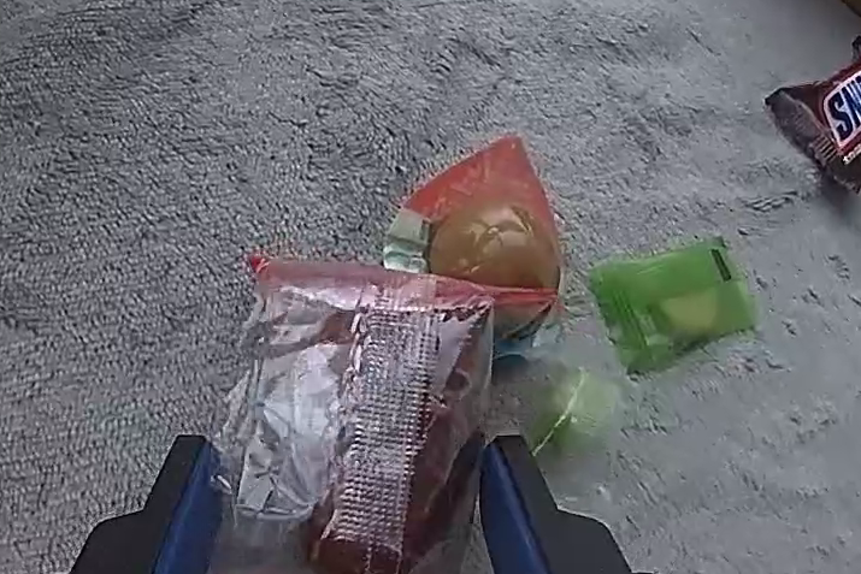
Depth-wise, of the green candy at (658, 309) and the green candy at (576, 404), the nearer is the green candy at (576, 404).
